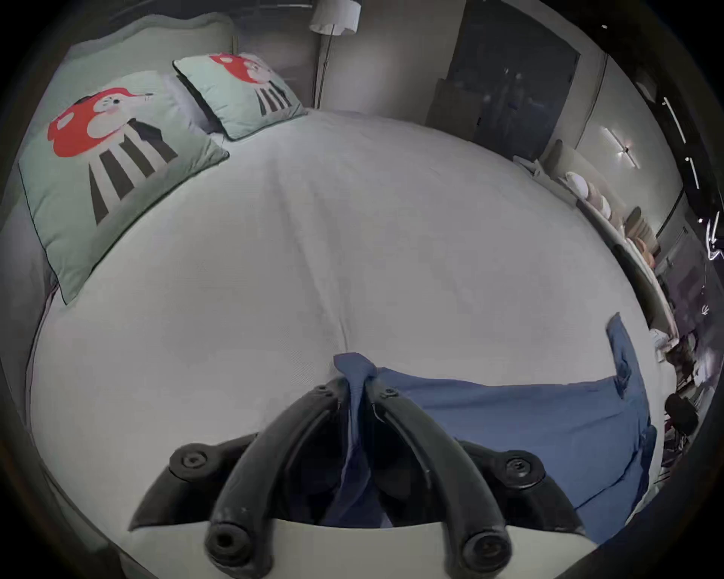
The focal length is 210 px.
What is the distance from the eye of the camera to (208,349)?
0.434 ft

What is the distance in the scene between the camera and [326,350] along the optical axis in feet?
0.490

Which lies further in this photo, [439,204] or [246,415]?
[439,204]

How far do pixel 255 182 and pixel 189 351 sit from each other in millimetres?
261

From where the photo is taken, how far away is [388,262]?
0.686ft

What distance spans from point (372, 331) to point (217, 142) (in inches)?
24.64

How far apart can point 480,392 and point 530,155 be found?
10.206 ft

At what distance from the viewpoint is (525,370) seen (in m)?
0.155

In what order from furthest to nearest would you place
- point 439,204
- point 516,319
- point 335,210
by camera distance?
point 439,204
point 335,210
point 516,319

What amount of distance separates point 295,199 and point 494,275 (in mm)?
266

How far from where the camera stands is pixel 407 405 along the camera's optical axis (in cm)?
7.8

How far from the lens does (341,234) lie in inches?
8.84

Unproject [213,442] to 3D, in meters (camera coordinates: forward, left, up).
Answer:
(0.095, 0.099, -0.102)

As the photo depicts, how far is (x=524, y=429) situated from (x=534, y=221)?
17.17 inches

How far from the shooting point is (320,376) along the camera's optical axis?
0.450ft

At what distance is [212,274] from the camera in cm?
17.2

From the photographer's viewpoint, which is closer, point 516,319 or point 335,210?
point 516,319

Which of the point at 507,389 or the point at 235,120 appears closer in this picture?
the point at 507,389

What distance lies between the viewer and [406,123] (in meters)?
0.771

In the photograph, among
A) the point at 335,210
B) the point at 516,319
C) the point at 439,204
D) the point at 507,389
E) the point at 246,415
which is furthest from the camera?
the point at 439,204

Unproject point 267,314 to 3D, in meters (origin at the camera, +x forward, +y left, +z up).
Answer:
(0.158, 0.075, -0.020)

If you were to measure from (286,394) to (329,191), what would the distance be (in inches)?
10.06

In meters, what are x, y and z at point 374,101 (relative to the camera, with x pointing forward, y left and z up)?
(1.707, -0.129, 1.989)
